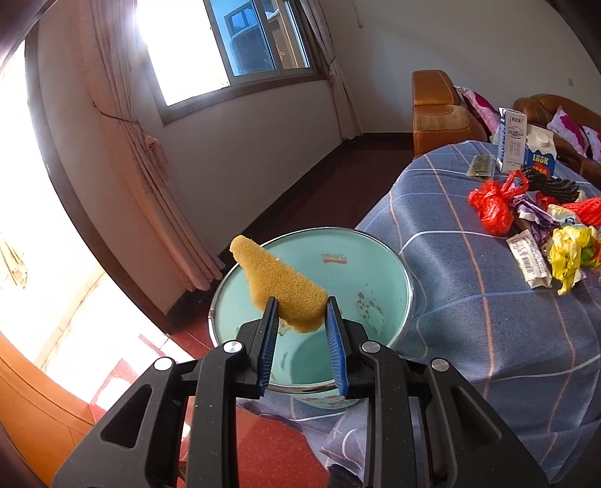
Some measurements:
Is it more than 0.5 m from the camera to the pale green bucket at 376,270?
No.
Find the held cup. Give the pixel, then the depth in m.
No held cup in view, so I can't say.
Estimate how far from the lens the yellow-brown sponge is. Measure in m. Tell me briefly.
Approximately 0.129 m.
Looking at this photo, what's the depth of the surface at 332,327? Measure in m. Tell me briefly.
Roughly 0.095 m.
